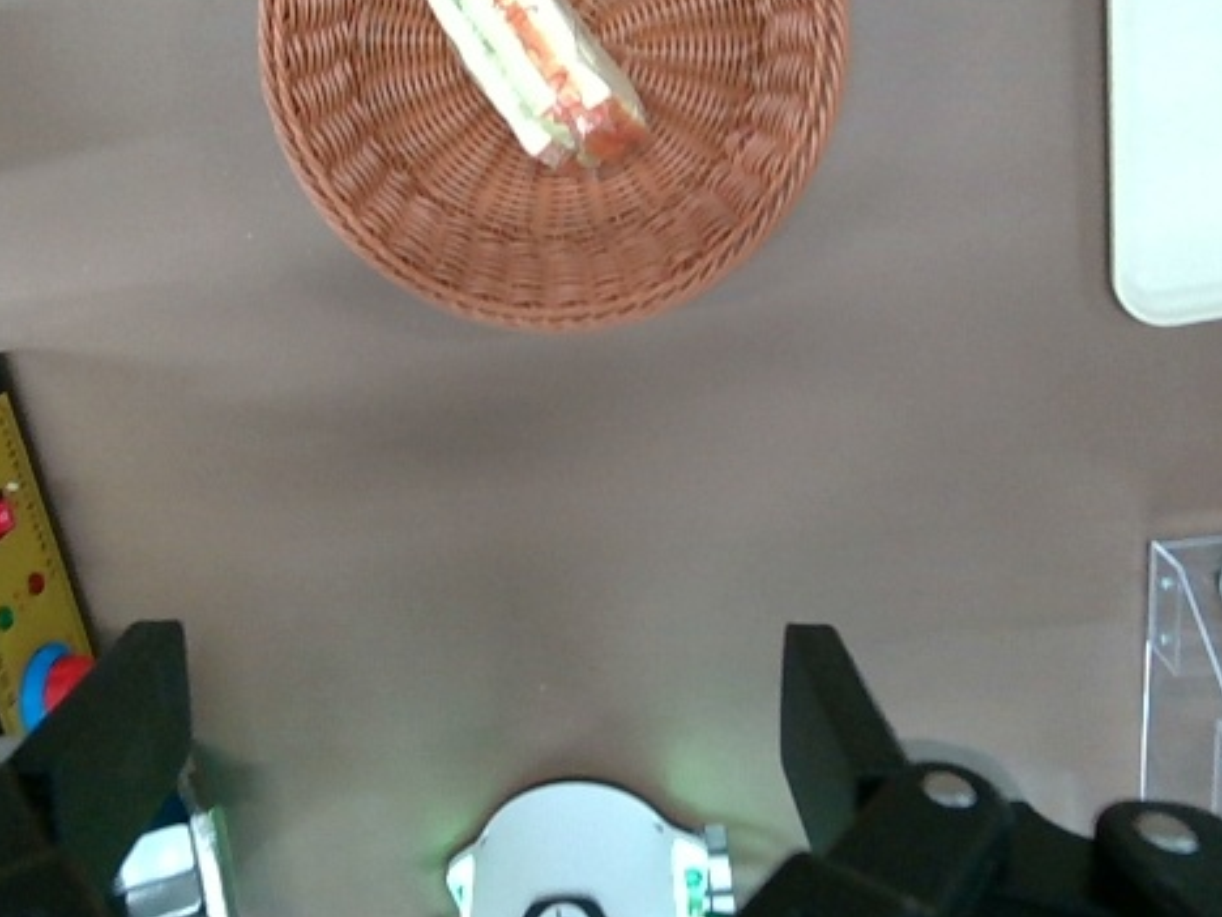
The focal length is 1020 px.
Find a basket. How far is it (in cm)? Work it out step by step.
Position in the image: (379, 207)
Edges: (259, 24), (847, 24)
Size in pixels = 847 - 259 = 588 px
Physical size: about 29.2 cm
Depth = focal length * physical size / size in pixels = 1020 * 29.2 / 588 = 50.7 cm
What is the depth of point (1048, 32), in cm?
54.7
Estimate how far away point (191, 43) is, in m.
0.56
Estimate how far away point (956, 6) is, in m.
0.54
